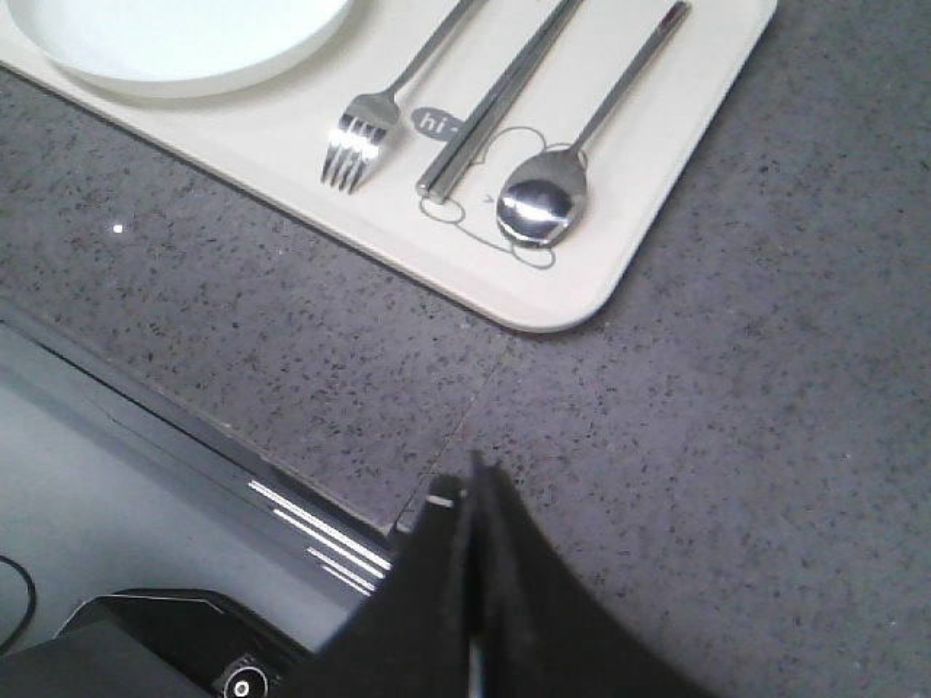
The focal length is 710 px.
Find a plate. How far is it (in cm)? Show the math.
Location: (153, 47)
Edge pixels: (40, 48), (316, 48)
Span in the image = 316 - 40 = 276 px
Real span ≈ 13.7 cm
Depth = focal length · real span / span in the image = 710 · 13.7 / 276 = 35.2 cm
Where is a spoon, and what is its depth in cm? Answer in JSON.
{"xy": [544, 195], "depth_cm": 31.8}
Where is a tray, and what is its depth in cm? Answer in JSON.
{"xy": [259, 137], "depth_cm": 34.2}
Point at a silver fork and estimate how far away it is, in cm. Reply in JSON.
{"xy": [370, 115], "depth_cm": 33.0}
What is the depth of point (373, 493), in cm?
26.7
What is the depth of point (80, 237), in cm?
31.7
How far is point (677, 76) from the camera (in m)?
0.367
